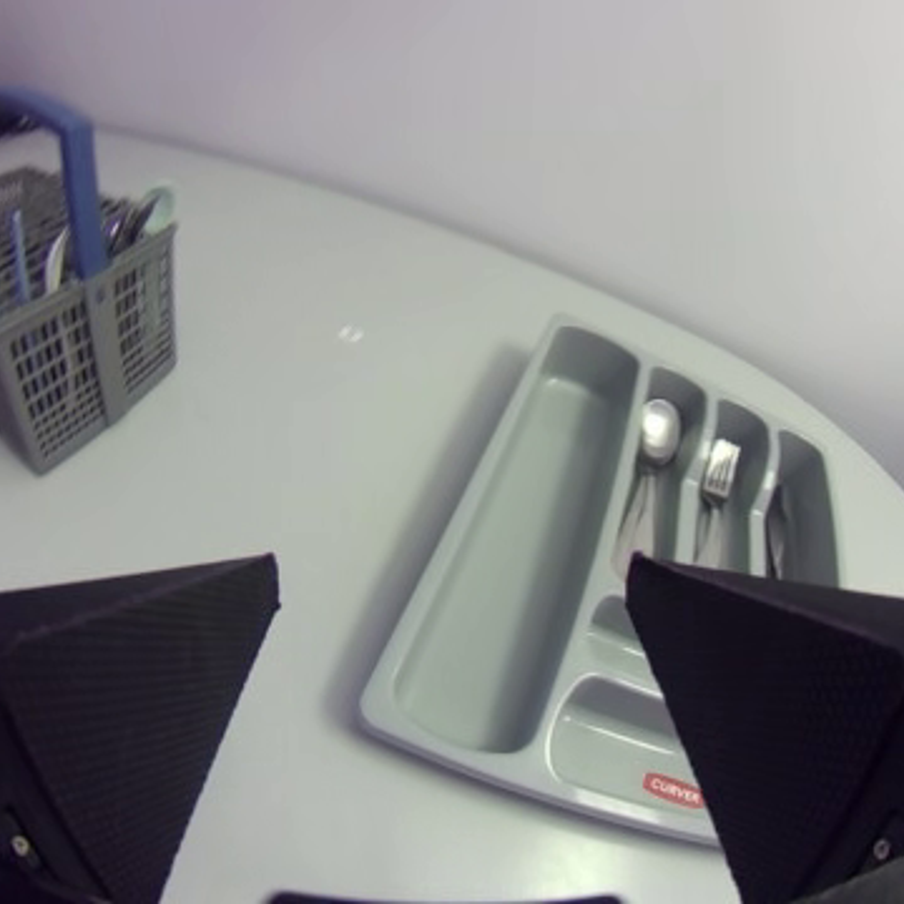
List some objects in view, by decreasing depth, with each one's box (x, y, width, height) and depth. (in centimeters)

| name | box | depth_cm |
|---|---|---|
| silver fork | [696, 439, 45, 129] | 45.0 |
| silver spoon | [613, 399, 70, 179] | 44.4 |
| gray cutlery tray | [362, 319, 479, 525] | 30.2 |

